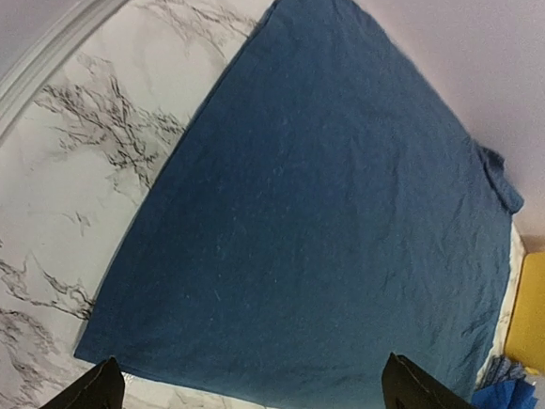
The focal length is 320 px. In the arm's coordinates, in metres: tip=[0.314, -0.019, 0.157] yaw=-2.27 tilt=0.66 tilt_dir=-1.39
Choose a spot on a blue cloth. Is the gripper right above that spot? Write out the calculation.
Blue cloth: at (318, 233)
Going straight down, the gripper lands at: (164, 297)
Error right in the image ~ 0.146 m
Error up in the image ~ 0.047 m
Image right, in the arm's axes = (cos(yaw), sin(yaw)) = (cos(-2.27), sin(-2.27)) = (-0.644, -0.765)
Image up, in the arm's axes = (-sin(yaw), cos(yaw)) = (0.765, -0.644)
Move = error right * image right + error up * image up = 0.146 * (-0.644, -0.765) + 0.047 * (0.765, -0.644) = (-0.058, -0.142) m
New position = tip + move = (0.314, -0.019) + (-0.058, -0.142) = (0.256, -0.161) m
Length of the move = sqrt((-0.058)**2 + (-0.142)**2) = 0.153 m
Lined up (within 0.02 m)? 0.153 >= 0.02, so no
